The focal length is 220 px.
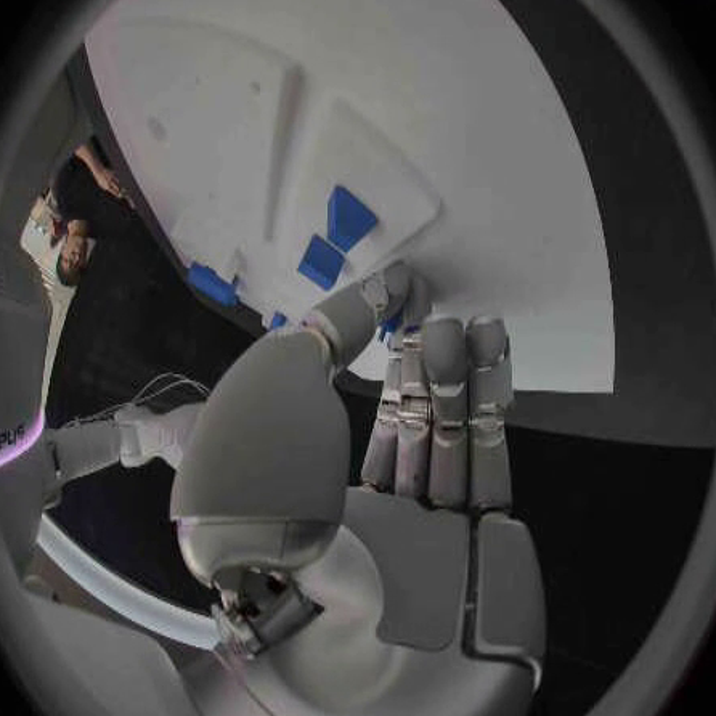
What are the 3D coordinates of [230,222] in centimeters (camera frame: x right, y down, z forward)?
(-9.2, -7.9, 13.2)

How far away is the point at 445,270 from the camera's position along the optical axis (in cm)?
10.8

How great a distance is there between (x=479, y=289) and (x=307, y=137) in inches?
3.97

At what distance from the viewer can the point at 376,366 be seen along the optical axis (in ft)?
0.935

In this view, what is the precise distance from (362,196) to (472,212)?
45 millimetres

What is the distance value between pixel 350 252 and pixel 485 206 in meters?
0.072

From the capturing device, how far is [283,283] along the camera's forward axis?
0.647ft

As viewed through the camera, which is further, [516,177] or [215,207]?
[215,207]

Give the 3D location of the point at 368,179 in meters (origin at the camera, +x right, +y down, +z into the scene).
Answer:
(0.004, -0.056, 0.075)

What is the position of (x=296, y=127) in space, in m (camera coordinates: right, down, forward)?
(-0.022, -0.068, 0.062)

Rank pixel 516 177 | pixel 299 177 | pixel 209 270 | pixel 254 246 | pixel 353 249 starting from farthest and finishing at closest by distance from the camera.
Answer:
pixel 209 270 > pixel 254 246 > pixel 353 249 > pixel 299 177 > pixel 516 177

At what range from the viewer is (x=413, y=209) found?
7.9 centimetres

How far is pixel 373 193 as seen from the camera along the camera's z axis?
7.9cm

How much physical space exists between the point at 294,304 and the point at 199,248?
0.113m

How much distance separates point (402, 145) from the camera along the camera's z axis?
2.49 inches

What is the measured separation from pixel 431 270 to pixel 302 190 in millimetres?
74

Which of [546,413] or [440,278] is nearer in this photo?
[440,278]

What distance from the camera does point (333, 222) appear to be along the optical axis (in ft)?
0.265

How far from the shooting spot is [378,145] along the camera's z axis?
0.207 feet

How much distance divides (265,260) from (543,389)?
260 mm

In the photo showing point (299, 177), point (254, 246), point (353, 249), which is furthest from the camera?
point (254, 246)

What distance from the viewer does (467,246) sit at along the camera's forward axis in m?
0.088

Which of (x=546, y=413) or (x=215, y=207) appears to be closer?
(x=215, y=207)
